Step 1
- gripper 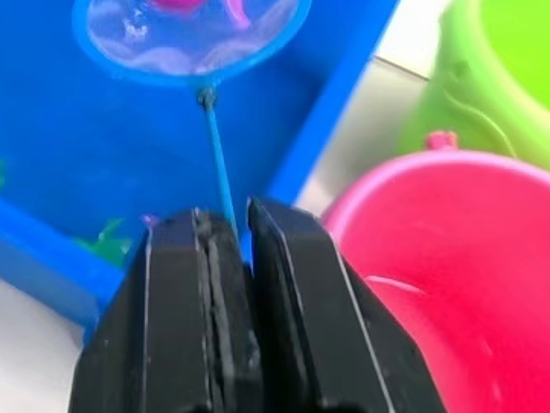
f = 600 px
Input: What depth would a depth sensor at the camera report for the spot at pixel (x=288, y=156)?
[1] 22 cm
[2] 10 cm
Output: 1
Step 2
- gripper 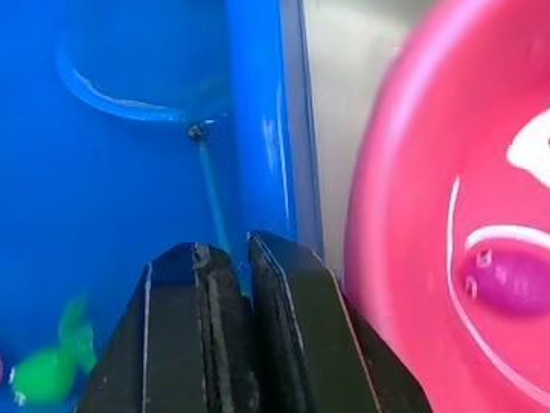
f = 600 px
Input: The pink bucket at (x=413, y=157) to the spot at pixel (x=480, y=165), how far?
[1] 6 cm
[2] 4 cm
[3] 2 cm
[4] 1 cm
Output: 1
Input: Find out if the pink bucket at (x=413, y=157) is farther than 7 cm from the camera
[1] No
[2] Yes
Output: 2
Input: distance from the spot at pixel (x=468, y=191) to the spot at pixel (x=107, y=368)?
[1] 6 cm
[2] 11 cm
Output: 2
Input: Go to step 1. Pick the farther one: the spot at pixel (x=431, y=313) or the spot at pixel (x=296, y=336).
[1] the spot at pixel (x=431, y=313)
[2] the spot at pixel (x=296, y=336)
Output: 1
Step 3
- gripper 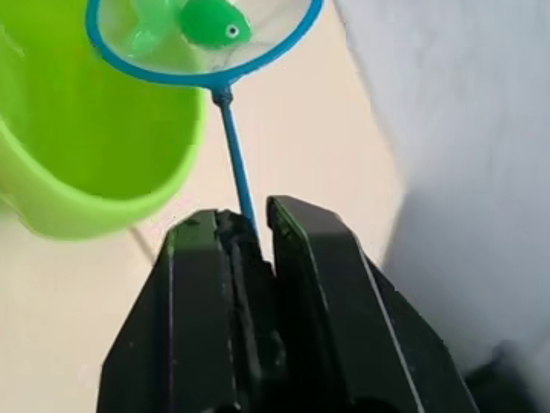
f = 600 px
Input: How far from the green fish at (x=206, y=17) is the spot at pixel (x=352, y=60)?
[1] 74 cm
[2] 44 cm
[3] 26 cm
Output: 2
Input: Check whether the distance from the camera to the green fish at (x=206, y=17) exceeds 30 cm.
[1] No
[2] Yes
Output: 1
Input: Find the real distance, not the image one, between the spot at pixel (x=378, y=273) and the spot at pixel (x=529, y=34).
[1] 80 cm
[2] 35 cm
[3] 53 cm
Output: 3
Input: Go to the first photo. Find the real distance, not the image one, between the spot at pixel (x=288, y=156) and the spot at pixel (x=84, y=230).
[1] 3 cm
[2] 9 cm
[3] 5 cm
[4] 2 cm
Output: 2
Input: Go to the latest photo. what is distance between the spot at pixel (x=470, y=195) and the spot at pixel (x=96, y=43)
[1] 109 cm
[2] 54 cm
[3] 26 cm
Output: 2
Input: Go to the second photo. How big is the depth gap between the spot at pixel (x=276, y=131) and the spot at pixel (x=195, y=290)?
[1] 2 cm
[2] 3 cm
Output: 2
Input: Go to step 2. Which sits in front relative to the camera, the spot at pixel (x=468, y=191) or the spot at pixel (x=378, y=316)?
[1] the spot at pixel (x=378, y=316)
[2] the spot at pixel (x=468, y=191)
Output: 1
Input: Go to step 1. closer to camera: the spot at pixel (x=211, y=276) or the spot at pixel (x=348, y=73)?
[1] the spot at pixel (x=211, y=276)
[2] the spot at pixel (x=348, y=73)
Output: 1
